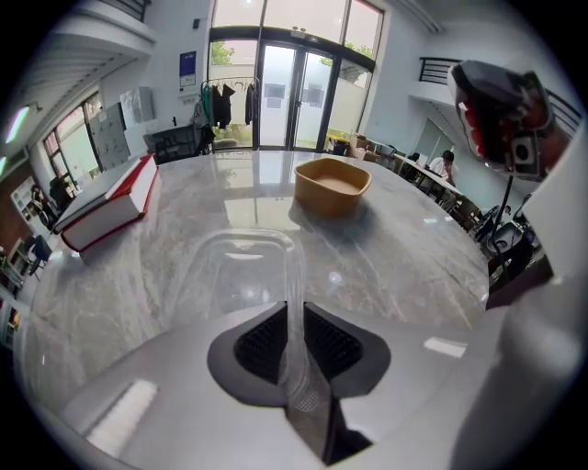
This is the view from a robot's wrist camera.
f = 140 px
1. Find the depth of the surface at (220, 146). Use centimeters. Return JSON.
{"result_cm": 257}
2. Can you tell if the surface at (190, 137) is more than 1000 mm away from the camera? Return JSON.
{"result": true}
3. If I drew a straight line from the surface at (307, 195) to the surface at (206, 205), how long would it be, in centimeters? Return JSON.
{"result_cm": 15}
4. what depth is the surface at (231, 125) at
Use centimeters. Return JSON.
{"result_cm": 232}
